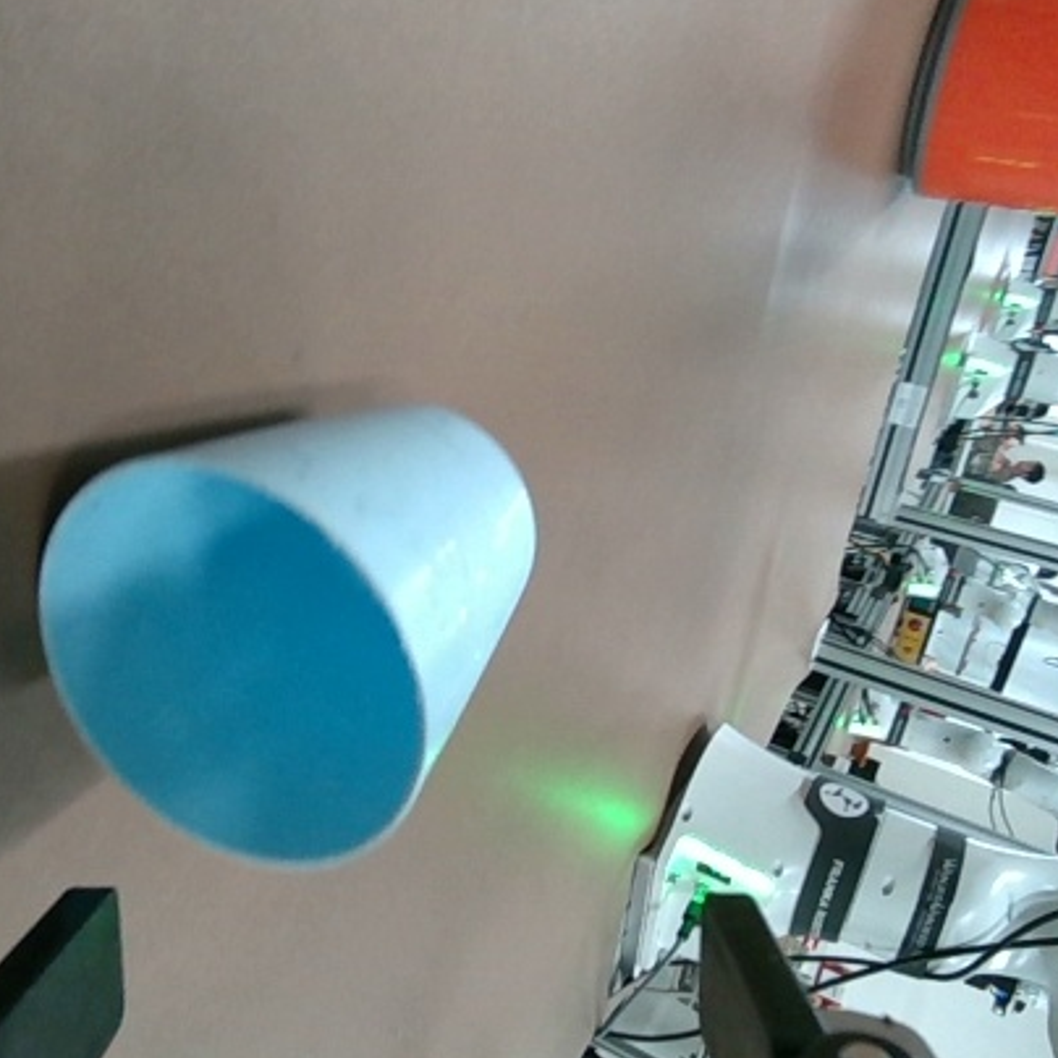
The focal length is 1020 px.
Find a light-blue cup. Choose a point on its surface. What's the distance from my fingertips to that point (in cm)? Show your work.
Where the fingertips would meet: pixel (410, 960), depth ≈ 16.4 cm
Light-blue cup: pixel (276, 606), depth ≈ 16.9 cm
Forward = object depth - fingertip depth = 16.9 - 16.4 = 0.5 cm
Right of the fingertips ≈ -2.3 cm
Down from the fingertips ≈ -5.7 cm
Straight-line distance = sqrt(forward^2 + right^2 + down^2) = sqrt(0.5^2 + (-2.3)^2 + (-5.7)^2) = 6.2 cm
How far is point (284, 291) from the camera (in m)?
0.207
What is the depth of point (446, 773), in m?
0.360
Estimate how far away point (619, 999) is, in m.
0.824
